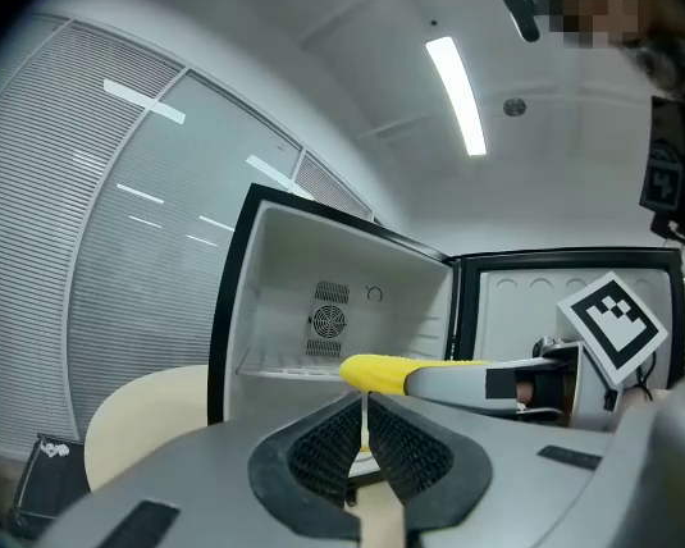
the fridge at (323, 313) camera distance ... 18 in
the corn at (384, 374) z distance from camera ... 6 in
nearer of pixel (493, 242) and pixel (316, 131) ... Pixel (316, 131)
the fridge at (323, 313) distance from the corn at (384, 374) ... 12 in
